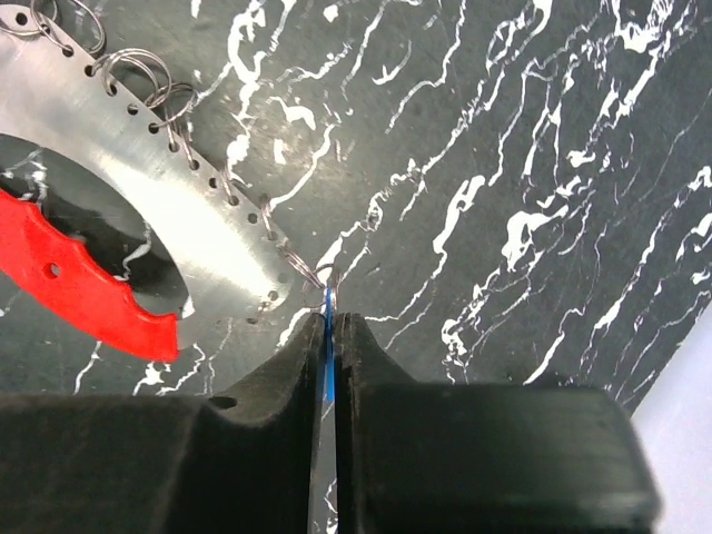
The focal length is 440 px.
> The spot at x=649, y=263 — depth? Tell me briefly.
About 343 mm.
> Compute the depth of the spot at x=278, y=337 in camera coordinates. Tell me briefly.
246 mm.
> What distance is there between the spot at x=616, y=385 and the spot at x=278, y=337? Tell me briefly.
309 mm or so.
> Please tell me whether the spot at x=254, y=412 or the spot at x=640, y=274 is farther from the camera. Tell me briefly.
The spot at x=640, y=274, it's more distant.
